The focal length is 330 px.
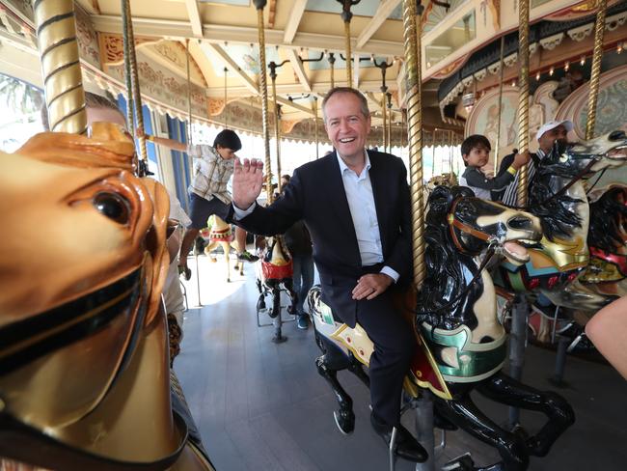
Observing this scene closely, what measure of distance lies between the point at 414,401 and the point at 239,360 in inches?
67.2

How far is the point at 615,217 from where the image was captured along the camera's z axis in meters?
1.84

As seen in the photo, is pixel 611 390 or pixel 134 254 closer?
pixel 134 254

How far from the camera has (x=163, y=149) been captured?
709cm

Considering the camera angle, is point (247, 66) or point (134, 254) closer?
point (134, 254)

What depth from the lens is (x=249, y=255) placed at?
4496mm

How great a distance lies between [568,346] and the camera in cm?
237

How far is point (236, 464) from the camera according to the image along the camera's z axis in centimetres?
162

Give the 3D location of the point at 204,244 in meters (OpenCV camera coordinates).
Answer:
(-2.93, 0.25, 8.81)

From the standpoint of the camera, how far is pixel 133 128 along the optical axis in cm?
140

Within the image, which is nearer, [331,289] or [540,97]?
[331,289]

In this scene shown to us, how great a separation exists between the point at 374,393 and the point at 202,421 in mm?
1210

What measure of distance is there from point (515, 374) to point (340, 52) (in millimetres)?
3955

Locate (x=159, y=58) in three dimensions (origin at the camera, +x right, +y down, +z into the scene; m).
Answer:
(-2.52, -2.90, 5.35)

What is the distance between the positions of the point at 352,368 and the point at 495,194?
2.16m

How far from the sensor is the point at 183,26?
3572mm

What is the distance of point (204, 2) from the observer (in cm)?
343

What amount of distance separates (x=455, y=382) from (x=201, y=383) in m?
1.84

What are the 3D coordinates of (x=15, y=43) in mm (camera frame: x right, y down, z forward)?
(-2679, -1724, 2939)

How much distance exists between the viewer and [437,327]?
1178 millimetres

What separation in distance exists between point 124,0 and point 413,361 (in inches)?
66.3

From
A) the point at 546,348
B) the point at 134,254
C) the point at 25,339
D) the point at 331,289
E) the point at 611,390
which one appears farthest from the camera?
the point at 546,348

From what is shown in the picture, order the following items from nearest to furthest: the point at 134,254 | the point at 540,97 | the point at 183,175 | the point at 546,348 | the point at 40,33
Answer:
the point at 134,254 → the point at 40,33 → the point at 546,348 → the point at 540,97 → the point at 183,175
